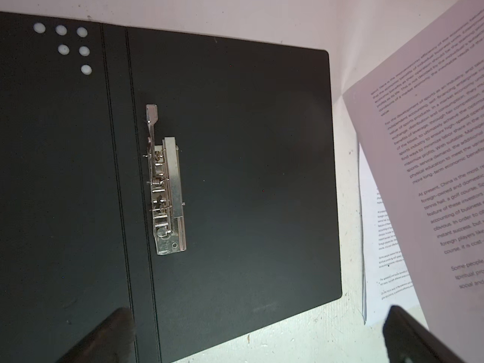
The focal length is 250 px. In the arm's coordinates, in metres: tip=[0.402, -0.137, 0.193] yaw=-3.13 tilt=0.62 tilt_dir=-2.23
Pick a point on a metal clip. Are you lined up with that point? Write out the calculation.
Metal clip: pixel (165, 180)
Going straight down, the gripper lands at: (180, 236)
Offset right in the image ≈ -0.014 m
Offset up in the image ≈ 0.053 m
Image right, in the arm's axes = (cos(yaw), sin(yaw)) = (cos(-3.13), sin(-3.13)) = (-1.000, -0.012)
Image up, in the arm's axes = (-sin(yaw), cos(yaw)) = (0.012, -1.000)
Move = offset right · image right + offset up · image up = -0.014 · (-1.000, -0.012) + 0.053 · (0.012, -1.000) = (0.015, -0.053) m
New position = tip + move = (0.402, -0.137) + (0.015, -0.053) = (0.417, -0.190) m
Distance to move = √(0.015² + (-0.053)²) = 0.055 m
Lined up (within 0.02 m)? 0.055 ≥ 0.02, so no
